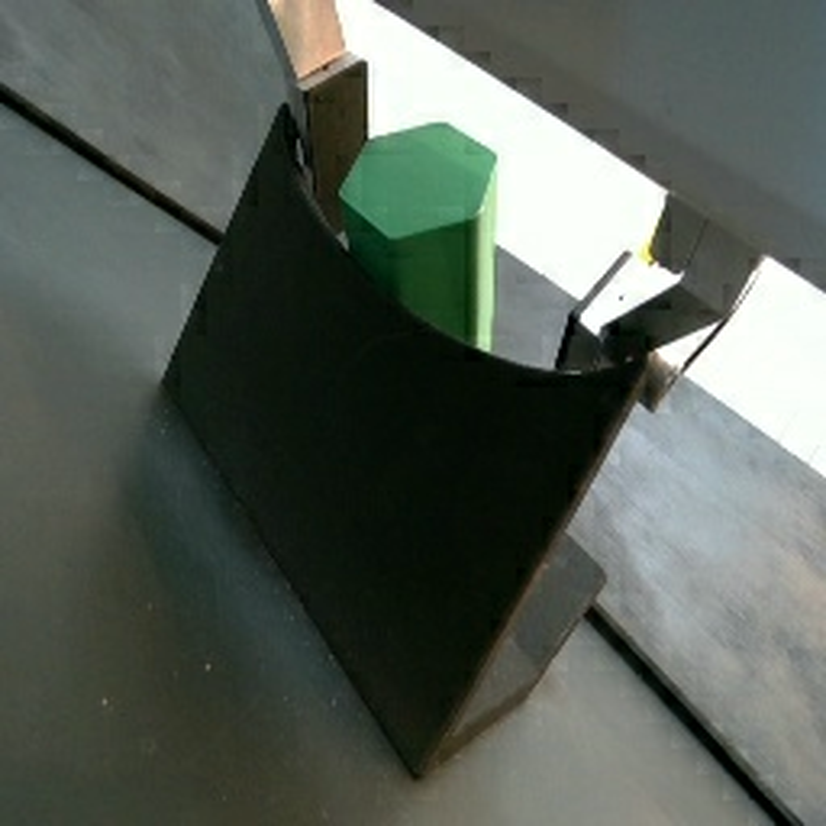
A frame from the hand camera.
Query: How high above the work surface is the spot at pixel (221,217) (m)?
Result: 0.017
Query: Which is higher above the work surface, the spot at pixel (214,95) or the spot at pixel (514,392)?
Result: spot at pixel (214,95)
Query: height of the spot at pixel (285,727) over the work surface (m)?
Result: 0.000
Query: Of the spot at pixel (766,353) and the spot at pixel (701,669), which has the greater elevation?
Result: spot at pixel (766,353)
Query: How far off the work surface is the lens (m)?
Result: 0.057
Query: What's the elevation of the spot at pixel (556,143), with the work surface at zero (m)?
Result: 0.272
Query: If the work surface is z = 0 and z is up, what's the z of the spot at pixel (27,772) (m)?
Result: 0.000
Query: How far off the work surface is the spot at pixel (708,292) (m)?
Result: 0.086
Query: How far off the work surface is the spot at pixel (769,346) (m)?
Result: 0.218
